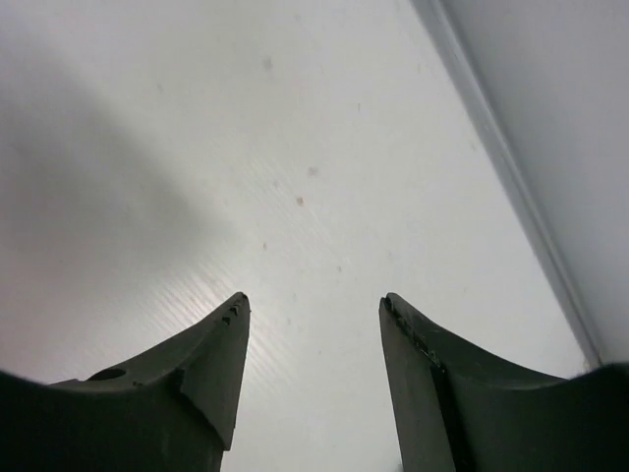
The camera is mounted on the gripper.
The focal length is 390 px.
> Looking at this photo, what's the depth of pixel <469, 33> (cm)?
From where the picture was taken, pixel <469, 33> is about 40.9 cm away.
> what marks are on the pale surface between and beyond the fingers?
Small scattered darker specks
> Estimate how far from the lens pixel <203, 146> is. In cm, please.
Along the camera's viewing axis, pixel <203, 146> is 27.2 cm out.
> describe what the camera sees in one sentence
Two black gripper fingers point in from the bottom over a mostly bare pale surface, with a grey diagonal strip along the right side.
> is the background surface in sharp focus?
No, it's blurry
